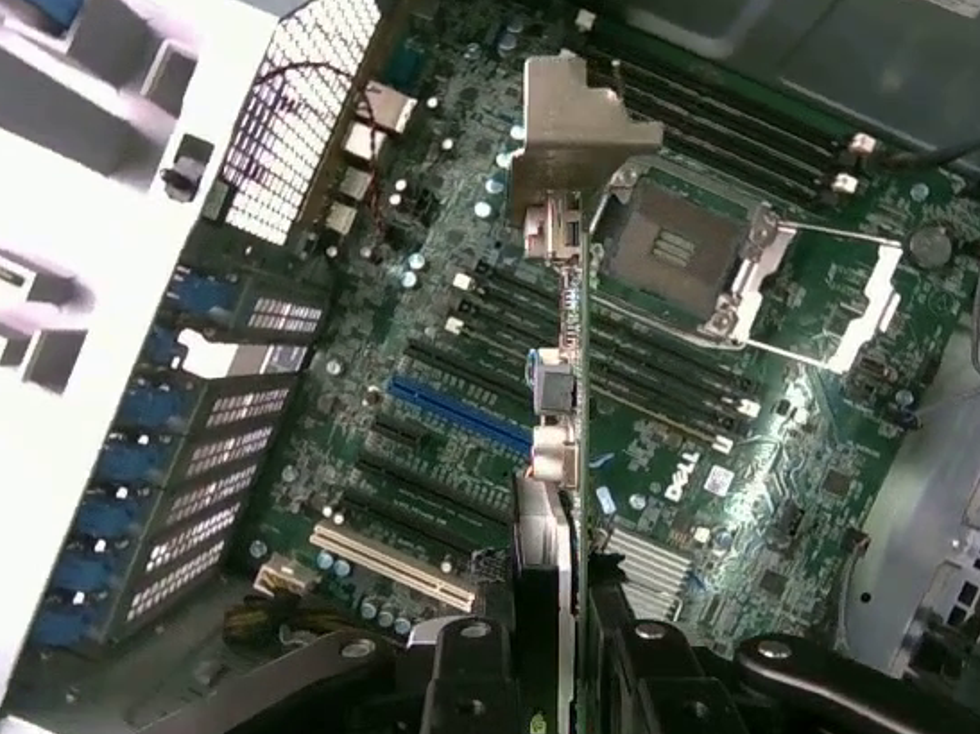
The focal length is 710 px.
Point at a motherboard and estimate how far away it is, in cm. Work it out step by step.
Position in the image: (780, 283)
Opposite edges: (314, 256), (880, 482)
Span in pixels = √((880 - 314)² + (482 - 256)²) = 609 px
Actual span ≈ 29.9 cm
Depth = focal length × actual span / span in pixels = 710 × 29.9 / 609 = 34.9 cm
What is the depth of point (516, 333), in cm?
34.3
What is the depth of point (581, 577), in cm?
13.7
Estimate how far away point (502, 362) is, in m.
0.348
